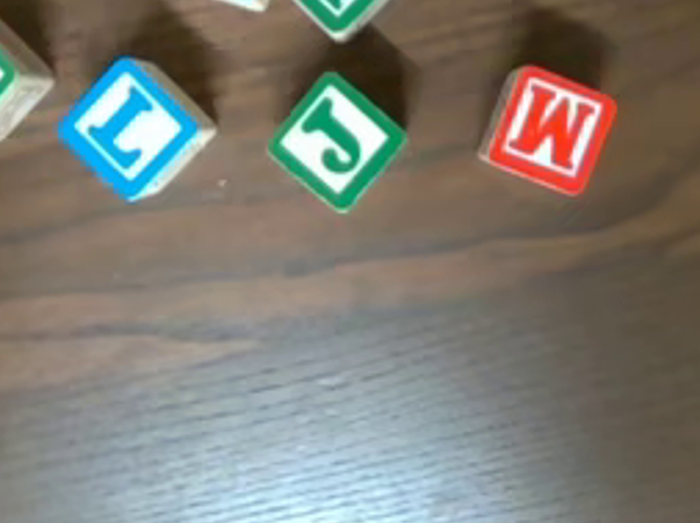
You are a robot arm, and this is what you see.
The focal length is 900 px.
Input: If the image were mirrored left-to-right, which side would the wooden block at (554,114) be on relative to the blue block at (136,128), left or right? Answer in JSON.
Output: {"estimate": "left"}
Input: To find the blue block at (136,128) in a copy of this photo flipped top-to-bottom, should you look on the right or left? Answer in JSON.
Output: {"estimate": "left"}
Input: Moving the wooden block at (554,114) away from the photo's centre by pulling: which side is the puller on, left or right? Answer in JSON.
Output: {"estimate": "right"}
